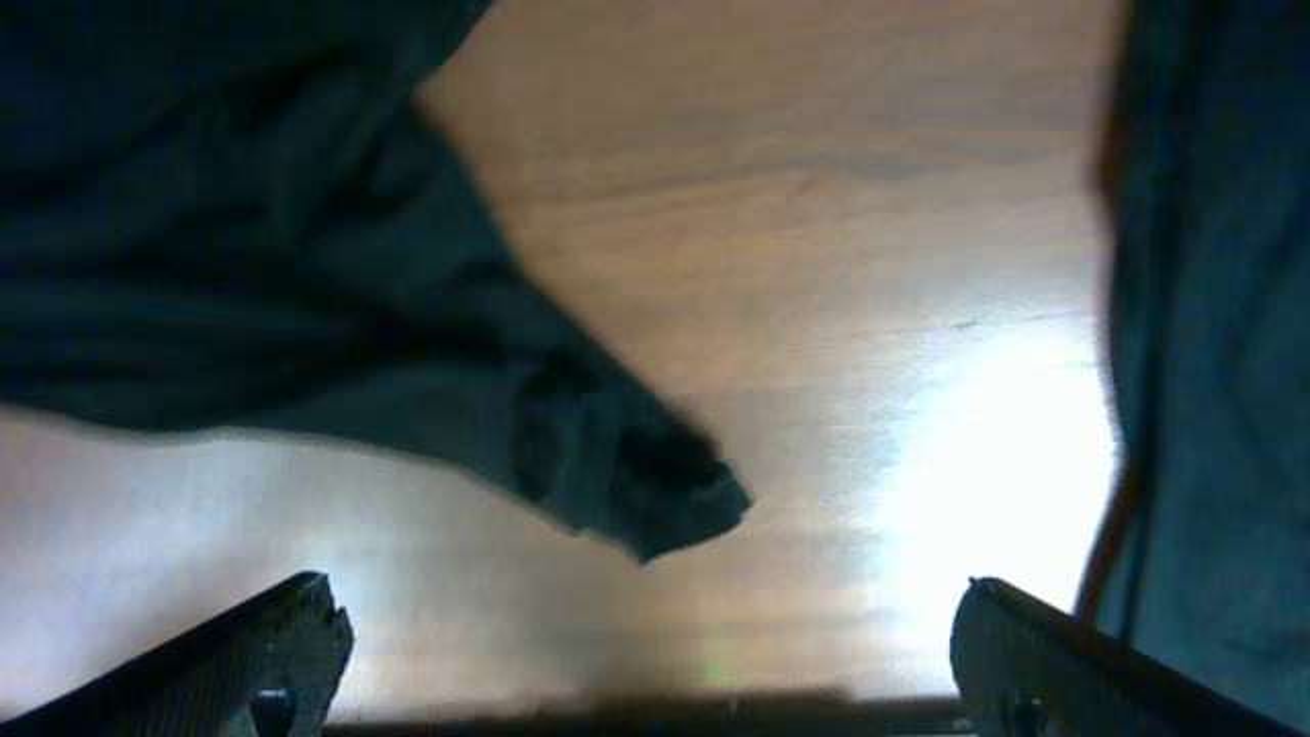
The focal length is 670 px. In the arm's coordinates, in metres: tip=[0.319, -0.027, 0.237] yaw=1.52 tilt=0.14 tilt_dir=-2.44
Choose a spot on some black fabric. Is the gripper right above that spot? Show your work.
Black fabric: at (260, 279)
Spot straight below the gripper: (699, 275)
Gap right in the image ≈ -0.233 m
Gap up in the image ≈ -0.005 m
Image right, in the arm's axes = (cos(yaw), sin(yaw)) = (cos(1.52), sin(1.52)) = (0.051, 0.999)
Image up, in the arm's axes = (-sin(yaw), cos(yaw)) = (-0.999, 0.051)
Move = gap right · image right + gap up · image up = -0.233 · (0.051, 0.999) + (-0.005) · (-0.999, 0.051) = (-0.007, -0.233) m
Target = tip + move = (0.319, -0.027) + (-0.007, -0.233) = (0.312, -0.260) m
Distance to move = √((-0.007)² + (-0.233)²) = 0.233 m
Lined up (within 0.02 m)? 0.233 ≥ 0.02, so no
